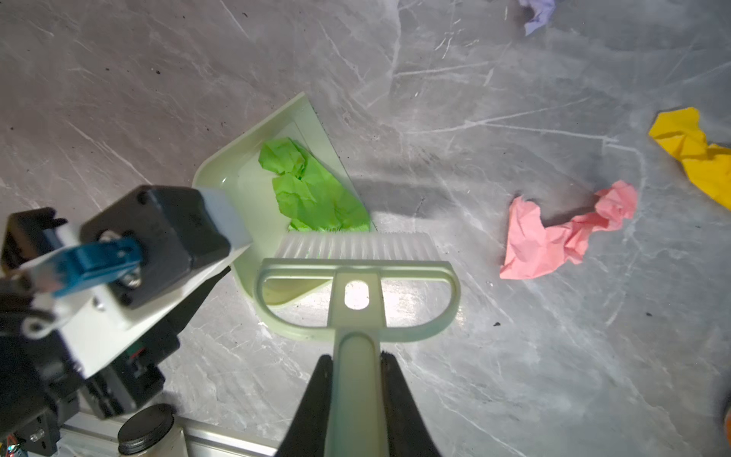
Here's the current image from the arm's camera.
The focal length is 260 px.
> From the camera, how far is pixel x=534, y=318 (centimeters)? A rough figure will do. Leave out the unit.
20
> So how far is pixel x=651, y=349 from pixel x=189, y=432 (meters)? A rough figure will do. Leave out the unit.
0.43
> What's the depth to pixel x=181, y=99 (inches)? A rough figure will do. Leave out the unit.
8
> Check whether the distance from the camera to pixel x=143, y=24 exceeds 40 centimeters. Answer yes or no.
no
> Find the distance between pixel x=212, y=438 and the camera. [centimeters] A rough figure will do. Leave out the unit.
27
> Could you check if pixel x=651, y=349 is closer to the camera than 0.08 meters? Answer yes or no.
no
